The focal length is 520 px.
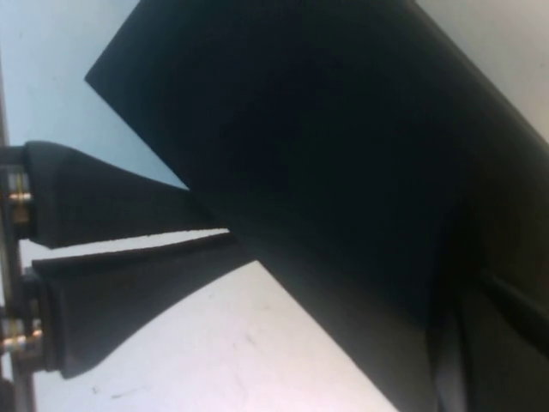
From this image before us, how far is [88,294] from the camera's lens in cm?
11.8

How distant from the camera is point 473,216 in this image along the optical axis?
12.3cm

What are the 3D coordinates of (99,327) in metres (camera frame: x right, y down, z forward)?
(-0.040, 0.025, 0.121)

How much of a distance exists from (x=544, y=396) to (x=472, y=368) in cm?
1.1

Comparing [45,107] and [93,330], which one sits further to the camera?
[45,107]

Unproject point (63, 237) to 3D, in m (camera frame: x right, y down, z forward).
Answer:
(-0.048, 0.005, 0.120)

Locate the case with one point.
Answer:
[326,154]

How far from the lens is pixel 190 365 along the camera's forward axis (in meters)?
0.217

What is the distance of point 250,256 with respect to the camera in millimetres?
152

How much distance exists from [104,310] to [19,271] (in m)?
0.020

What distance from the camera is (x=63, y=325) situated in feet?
0.377

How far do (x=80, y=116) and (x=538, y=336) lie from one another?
182 millimetres

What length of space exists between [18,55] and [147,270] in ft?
0.447

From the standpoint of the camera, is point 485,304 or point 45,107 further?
point 45,107

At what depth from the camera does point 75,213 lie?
121 mm

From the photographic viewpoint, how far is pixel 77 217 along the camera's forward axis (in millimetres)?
122

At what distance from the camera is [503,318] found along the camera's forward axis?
0.095m
